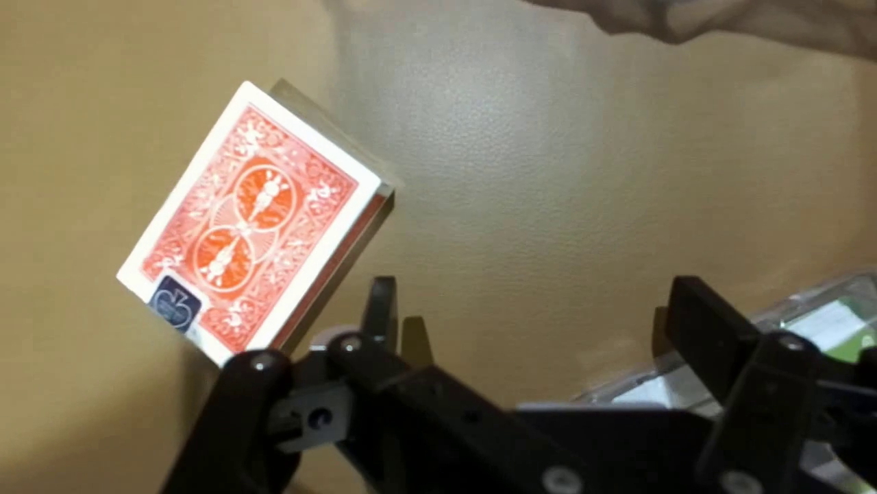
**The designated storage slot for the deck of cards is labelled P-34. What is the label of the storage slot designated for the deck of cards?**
The designated storage slot is labelled P-34.

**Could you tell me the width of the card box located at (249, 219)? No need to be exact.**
74 mm.

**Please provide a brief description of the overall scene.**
A boxed deck of playing cards rests on a tan surface, with a black mechanical gripper extending into view from the bottom. A clear plastic item with white and green areas is partly visible at the lower right. Something dark and sheer-looking appears along the upper right edge.

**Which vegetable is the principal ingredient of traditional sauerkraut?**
Cabbage

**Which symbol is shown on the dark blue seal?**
A spade

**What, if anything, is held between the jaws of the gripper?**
Nothing

